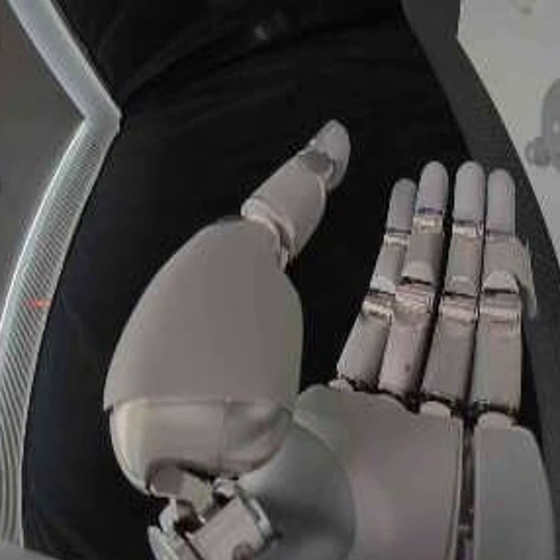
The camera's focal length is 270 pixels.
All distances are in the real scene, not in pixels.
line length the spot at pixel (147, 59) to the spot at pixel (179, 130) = 0.52 m.
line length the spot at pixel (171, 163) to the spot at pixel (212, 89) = 0.40 m.
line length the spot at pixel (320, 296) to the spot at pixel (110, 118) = 1.85 m.
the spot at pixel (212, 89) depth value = 1.26 m.
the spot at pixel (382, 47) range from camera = 0.93 m.
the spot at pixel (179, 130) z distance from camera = 1.26 m.
